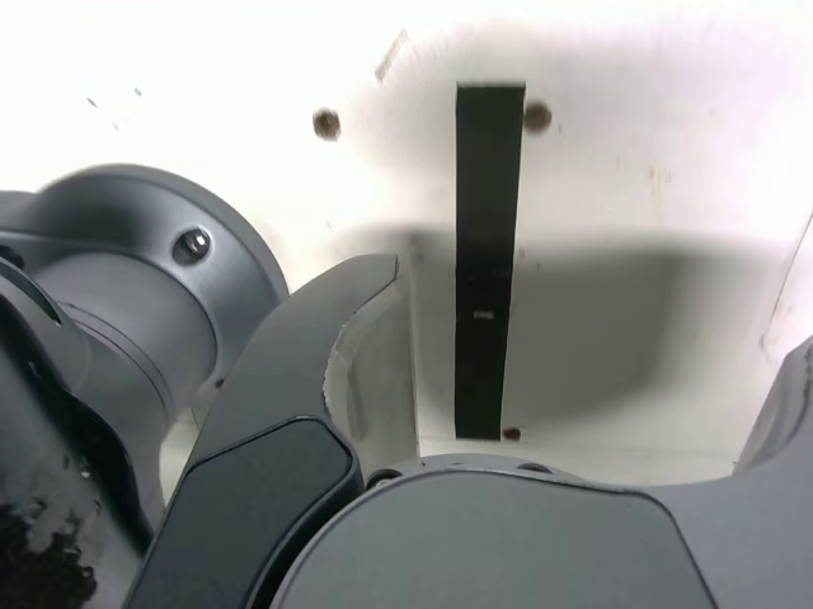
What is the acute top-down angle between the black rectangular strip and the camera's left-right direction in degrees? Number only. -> 87
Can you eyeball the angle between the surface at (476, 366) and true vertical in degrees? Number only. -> 90
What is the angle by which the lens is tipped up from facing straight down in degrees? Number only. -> 33
